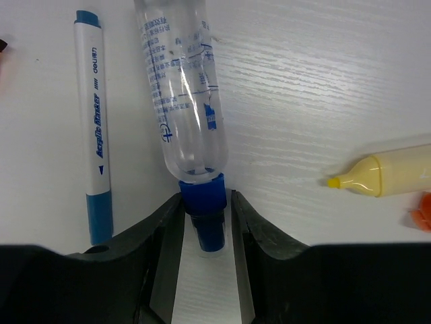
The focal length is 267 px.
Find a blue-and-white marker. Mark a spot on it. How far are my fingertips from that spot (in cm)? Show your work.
Where the fingertips would meet: at (207, 198), depth: about 14.9 cm
Blue-and-white marker: at (95, 135), depth: about 14.0 cm
Forward = object depth - fingertip depth = 14.0 - 14.9 = -0.9 cm
Right of the fingertips: about -5.9 cm
Down from the fingertips: about -3.4 cm
Straight-line distance = sqrt(forward^2 + right^2 + down^2) = sqrt((-0.9)^2 + (-5.9)^2 + (-3.4)^2) = 6.9 cm
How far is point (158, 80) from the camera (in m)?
0.12
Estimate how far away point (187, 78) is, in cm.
11.7
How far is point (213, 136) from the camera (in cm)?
12.6
